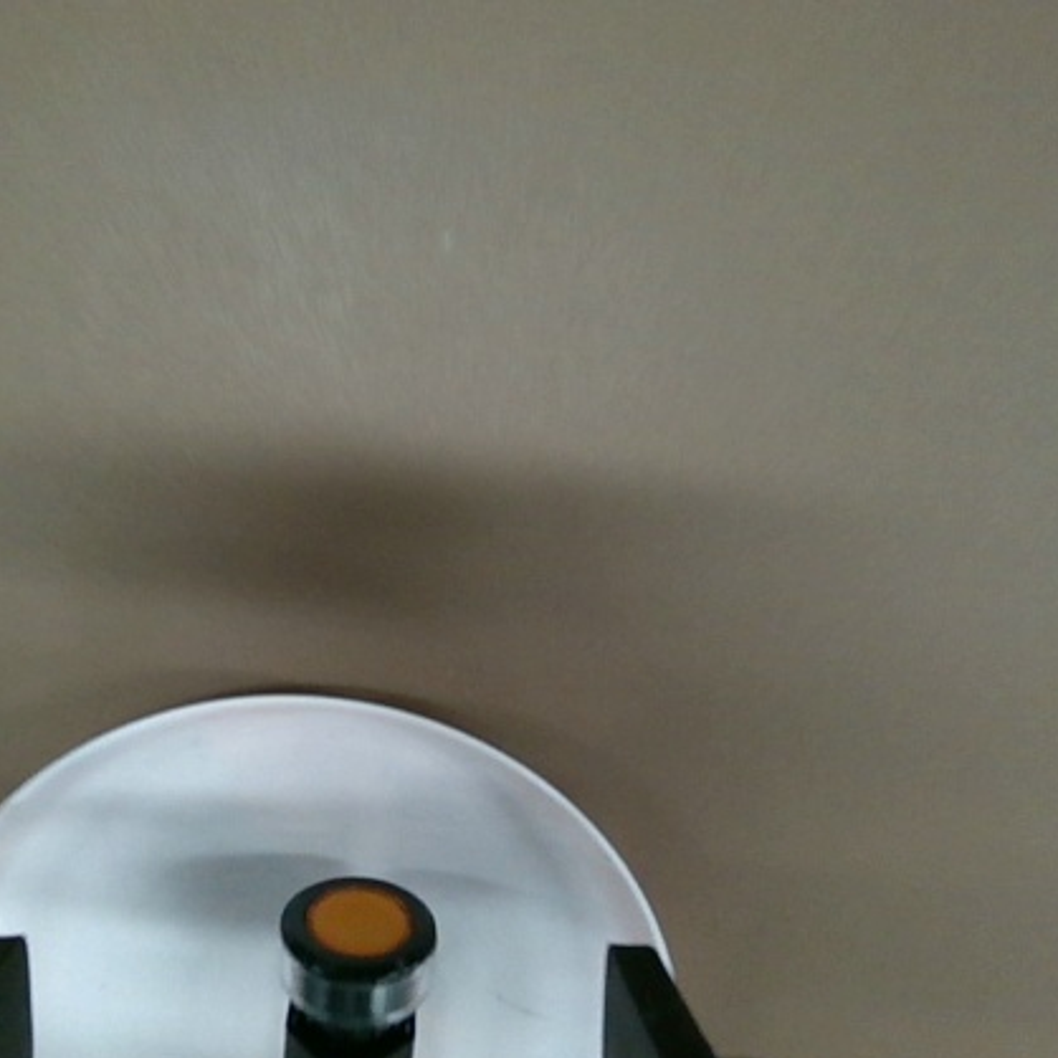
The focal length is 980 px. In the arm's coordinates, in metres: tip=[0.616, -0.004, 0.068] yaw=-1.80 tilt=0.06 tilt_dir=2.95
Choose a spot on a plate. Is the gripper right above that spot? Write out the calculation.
Plate: at (158, 836)
Spot straight below the gripper: (341, 811)
Offset right in the image ≈ -0.045 m
Offset up in the image ≈ -0.006 m
Image right, in the arm's axes = (cos(yaw), sin(yaw)) = (cos(-1.80), sin(-1.80)) = (-0.227, -0.974)
Image up, in the arm's axes = (-sin(yaw), cos(yaw)) = (0.974, -0.227)
Move = offset right × image right + offset up × image up = -0.045 × (-0.227, -0.974) + (-0.006) × (0.974, -0.227) = (0.004, 0.045) m
New position = tip + move = (0.616, -0.004) + (0.004, 0.045) = (0.620, 0.041) m
Length of the move = √(0.004² + 0.045²) = 0.045 m
Lined up (within 0.02 m)? 0.045 ≥ 0.02, so no
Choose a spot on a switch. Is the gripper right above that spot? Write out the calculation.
Switch: at (355, 1001)
Spot straight below the gripper: (341, 811)
Offset right in the image ≈ 0.004 m
Offset up in the image ≈ -0.029 m
Image right, in the arm's axes = (cos(yaw), sin(yaw)) = (cos(-1.80), sin(-1.80)) = (-0.227, -0.974)
Image up, in the arm's axes = (-sin(yaw), cos(yaw)) = (0.974, -0.227)
Move = offset right × image right + offset up × image up = 0.004 × (-0.227, -0.974) + (-0.029) × (0.974, -0.227) = (-0.029, 0.003) m
New position = tip + move = (0.616, -0.004) + (-0.029, 0.003) = (0.587, -0.001) m
Length of the move = √((-0.029)² + 0.003²) = 0.029 m
Lined up (within 0.02 m)? 0.029 ≥ 0.02, so no
